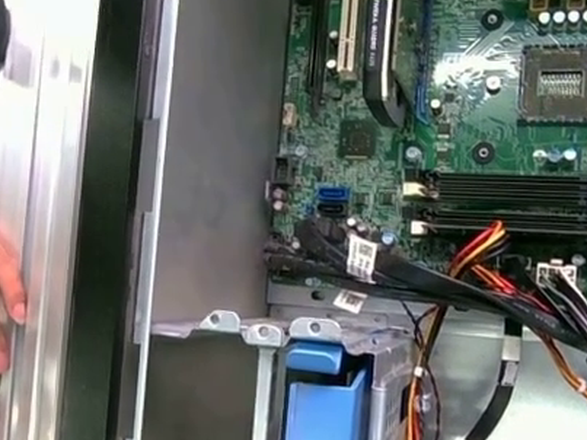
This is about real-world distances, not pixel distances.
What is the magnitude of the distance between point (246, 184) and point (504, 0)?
17.3 centimetres

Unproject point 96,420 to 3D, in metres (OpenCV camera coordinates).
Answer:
(-0.064, 0.066, 0.190)

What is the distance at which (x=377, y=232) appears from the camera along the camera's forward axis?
12.69 inches

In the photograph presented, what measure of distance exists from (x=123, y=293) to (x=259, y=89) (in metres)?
0.168

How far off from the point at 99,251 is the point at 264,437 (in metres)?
0.083

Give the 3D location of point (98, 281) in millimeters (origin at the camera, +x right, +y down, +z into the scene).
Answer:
(-64, 21, 196)

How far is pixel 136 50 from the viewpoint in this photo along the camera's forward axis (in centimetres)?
20.2

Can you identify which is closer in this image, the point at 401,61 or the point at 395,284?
the point at 395,284

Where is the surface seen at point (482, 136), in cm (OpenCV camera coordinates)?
(10.3, -4.6, 31.2)

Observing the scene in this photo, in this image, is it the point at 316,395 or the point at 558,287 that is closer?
the point at 316,395

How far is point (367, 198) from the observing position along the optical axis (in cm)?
32.8

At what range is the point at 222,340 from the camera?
30.1 cm

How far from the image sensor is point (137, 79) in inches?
7.94

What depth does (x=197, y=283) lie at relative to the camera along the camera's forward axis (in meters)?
0.269

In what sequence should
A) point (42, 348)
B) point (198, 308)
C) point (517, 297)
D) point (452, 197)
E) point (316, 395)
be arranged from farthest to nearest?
point (42, 348) > point (452, 197) > point (198, 308) > point (517, 297) > point (316, 395)

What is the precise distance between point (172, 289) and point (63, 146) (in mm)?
226

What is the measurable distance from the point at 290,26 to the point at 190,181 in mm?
146

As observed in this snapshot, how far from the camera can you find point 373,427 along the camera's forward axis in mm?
183

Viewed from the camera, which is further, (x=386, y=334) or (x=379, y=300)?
(x=379, y=300)

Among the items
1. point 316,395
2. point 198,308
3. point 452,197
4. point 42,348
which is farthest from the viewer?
point 42,348

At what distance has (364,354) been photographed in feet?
0.651

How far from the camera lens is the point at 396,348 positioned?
0.225 meters
